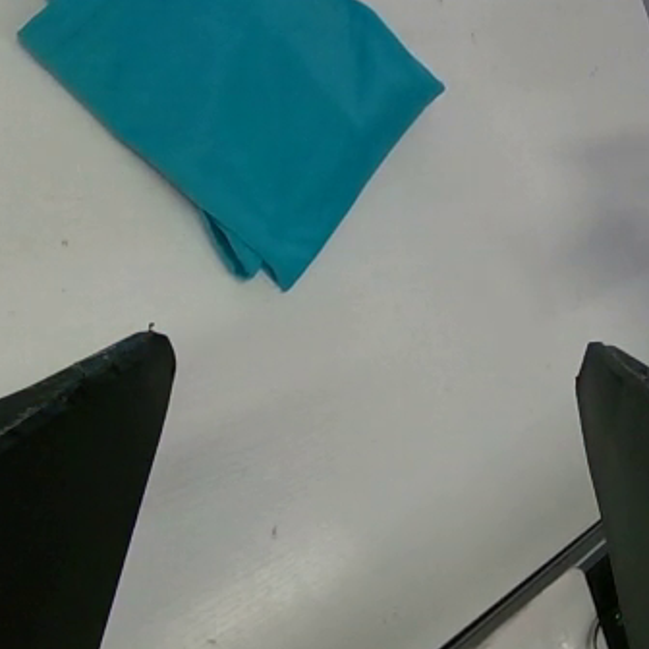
Q: Are my fingertips within 15 in of the teal cloth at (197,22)?
A: Yes
